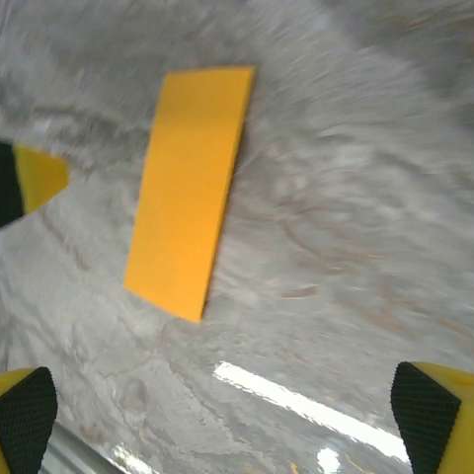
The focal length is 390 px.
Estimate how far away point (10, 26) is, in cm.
49.6
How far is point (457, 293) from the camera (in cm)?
20.1
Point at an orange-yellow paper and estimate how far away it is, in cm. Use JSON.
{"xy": [201, 108], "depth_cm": 30.5}
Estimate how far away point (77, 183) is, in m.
0.40
